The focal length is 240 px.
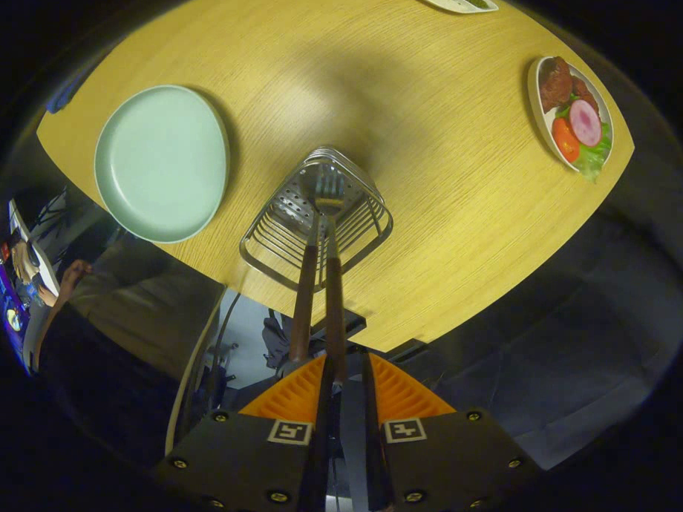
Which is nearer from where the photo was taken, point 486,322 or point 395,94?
point 395,94

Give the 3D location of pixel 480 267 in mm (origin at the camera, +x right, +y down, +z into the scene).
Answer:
(191, 17, 296)

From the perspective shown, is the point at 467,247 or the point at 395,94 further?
the point at 467,247

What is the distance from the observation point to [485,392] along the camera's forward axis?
1.564 feet

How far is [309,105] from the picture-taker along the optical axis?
180 mm

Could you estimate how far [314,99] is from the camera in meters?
0.176

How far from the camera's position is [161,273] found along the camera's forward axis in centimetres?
43.6

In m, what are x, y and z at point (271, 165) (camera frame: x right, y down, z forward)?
(-0.070, -0.102, 0.219)

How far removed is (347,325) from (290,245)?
0.597 ft

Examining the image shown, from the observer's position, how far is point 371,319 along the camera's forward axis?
369 mm

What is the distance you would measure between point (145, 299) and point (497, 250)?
0.594 m

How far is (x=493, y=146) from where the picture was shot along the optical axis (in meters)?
0.193

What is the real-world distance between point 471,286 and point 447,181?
18.8cm

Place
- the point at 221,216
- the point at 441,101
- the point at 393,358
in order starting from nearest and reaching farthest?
1. the point at 441,101
2. the point at 221,216
3. the point at 393,358

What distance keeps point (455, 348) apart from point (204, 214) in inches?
21.90

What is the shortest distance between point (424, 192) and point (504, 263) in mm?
179

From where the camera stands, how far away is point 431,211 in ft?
0.812

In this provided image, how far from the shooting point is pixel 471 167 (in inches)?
8.31

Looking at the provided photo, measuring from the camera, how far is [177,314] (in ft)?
1.271

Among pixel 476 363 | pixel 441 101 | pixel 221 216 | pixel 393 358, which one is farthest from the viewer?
pixel 476 363

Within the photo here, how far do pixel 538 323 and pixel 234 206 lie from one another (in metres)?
0.680

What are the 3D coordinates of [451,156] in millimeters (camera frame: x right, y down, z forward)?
(108, -114, 206)

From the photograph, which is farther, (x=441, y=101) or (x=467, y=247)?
(x=467, y=247)
